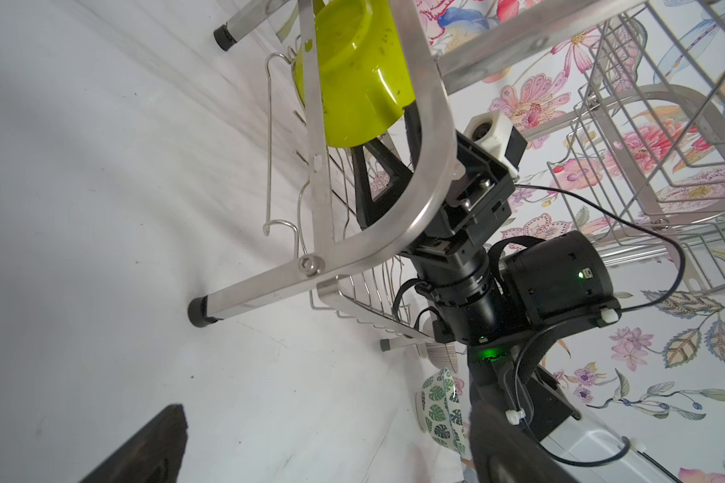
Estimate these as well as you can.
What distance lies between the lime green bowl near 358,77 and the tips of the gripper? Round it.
~20 cm
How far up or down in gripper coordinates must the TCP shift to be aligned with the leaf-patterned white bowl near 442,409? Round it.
down by 31 cm
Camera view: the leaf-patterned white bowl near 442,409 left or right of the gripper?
right
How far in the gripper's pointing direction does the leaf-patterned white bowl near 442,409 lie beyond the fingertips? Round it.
~24 cm
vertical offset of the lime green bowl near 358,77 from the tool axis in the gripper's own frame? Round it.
up by 10 cm
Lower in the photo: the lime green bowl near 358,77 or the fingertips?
the fingertips
